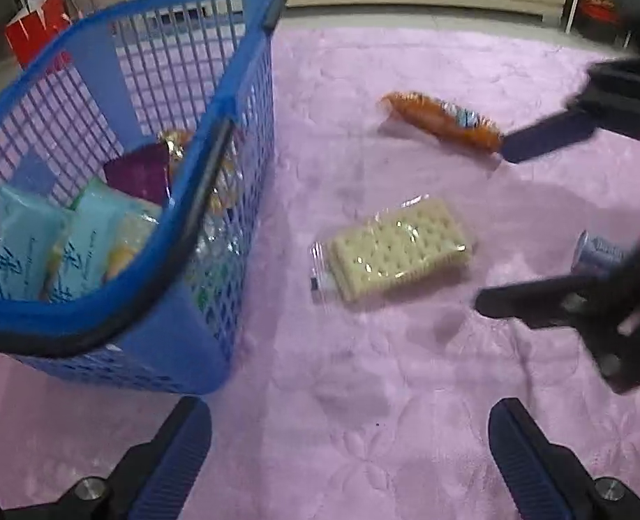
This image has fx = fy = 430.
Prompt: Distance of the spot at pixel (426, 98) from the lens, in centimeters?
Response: 31.0 centimeters

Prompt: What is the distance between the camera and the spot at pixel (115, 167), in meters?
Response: 0.293 meters

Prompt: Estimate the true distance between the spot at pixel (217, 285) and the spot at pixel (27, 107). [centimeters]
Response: 19.5 centimeters

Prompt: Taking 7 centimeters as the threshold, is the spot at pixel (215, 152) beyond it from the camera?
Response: yes

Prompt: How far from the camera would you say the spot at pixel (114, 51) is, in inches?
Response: 11.3 inches

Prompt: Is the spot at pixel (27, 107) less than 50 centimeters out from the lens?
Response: yes

